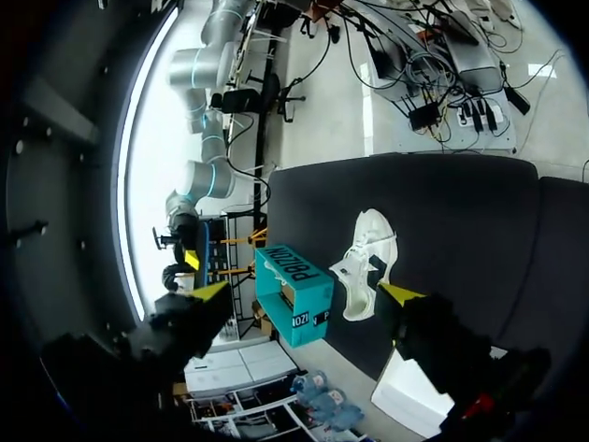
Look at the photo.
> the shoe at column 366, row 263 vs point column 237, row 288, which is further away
point column 237, row 288
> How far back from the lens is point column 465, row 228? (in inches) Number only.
11.0
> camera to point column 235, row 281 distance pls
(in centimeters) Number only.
328.6
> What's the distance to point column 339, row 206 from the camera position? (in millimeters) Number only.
622
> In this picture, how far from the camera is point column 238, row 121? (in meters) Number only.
3.068
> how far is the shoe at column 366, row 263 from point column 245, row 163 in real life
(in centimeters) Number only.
323.3
